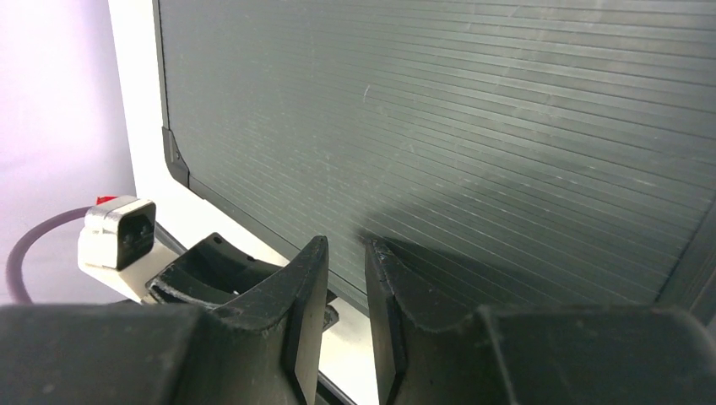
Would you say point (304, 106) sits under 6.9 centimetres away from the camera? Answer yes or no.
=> No
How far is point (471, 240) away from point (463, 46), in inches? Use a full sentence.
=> The distance of point (471, 240) from point (463, 46) is about 2.3 inches.
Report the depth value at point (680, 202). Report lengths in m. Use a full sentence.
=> Point (680, 202) lies at roughly 0.082 metres from the camera.
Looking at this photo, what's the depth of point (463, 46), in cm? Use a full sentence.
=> In camera coordinates, point (463, 46) has a depth of 10.7 centimetres.
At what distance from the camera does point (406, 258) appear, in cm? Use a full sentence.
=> The estimated depth of point (406, 258) from the camera is 13.9 centimetres.
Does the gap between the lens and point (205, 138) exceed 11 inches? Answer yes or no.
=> No
